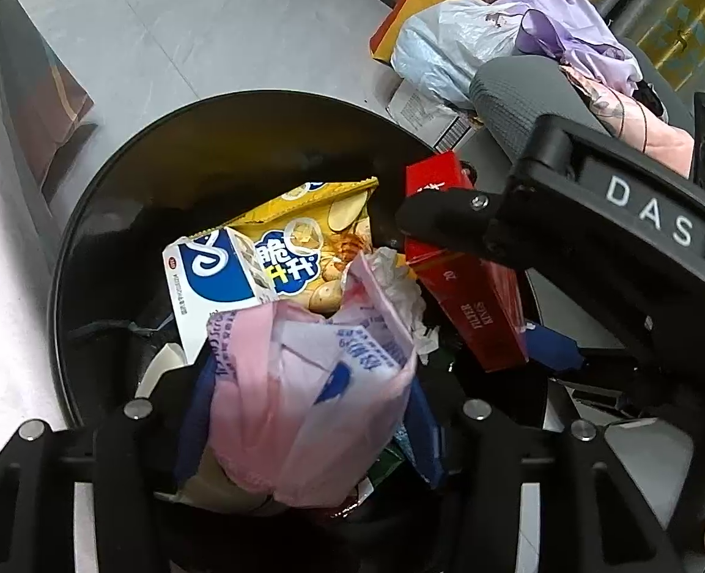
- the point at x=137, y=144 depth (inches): 4.5
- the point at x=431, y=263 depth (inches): 4.8
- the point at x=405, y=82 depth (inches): 32.7
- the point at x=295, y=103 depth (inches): 6.5
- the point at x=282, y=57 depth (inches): 33.3
